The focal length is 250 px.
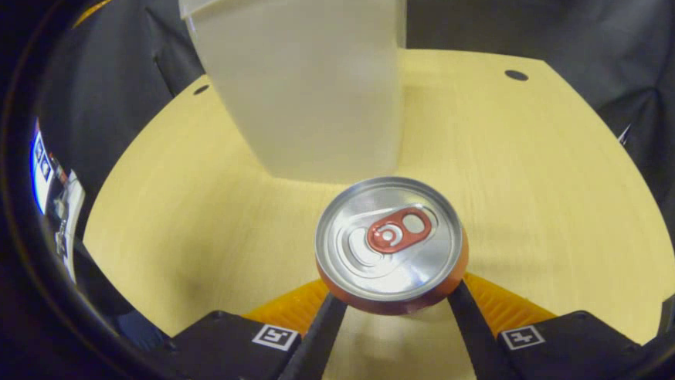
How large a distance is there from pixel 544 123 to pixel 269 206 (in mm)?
422

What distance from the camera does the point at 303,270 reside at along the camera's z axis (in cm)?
23.1

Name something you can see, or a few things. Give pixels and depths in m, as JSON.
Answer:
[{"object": "pop can", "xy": [389, 241], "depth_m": 0.100}]

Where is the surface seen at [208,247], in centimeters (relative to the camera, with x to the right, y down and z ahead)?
(-16.7, 8.3, 27.0)

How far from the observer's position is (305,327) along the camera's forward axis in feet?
0.288

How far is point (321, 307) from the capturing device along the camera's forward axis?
106 millimetres

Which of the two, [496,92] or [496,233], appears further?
[496,92]

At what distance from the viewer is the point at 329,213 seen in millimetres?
115

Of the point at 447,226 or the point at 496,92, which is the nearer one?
the point at 447,226

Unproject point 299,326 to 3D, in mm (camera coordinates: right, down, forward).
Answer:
(-20, 65, 88)

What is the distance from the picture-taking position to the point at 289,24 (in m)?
0.132

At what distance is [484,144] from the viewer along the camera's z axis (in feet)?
0.896

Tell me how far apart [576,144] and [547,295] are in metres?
0.267

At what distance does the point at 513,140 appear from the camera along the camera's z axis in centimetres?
26.5

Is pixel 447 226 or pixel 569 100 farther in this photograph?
pixel 569 100

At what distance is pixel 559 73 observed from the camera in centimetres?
38.0

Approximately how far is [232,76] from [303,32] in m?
0.085

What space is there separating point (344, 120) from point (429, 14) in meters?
0.472
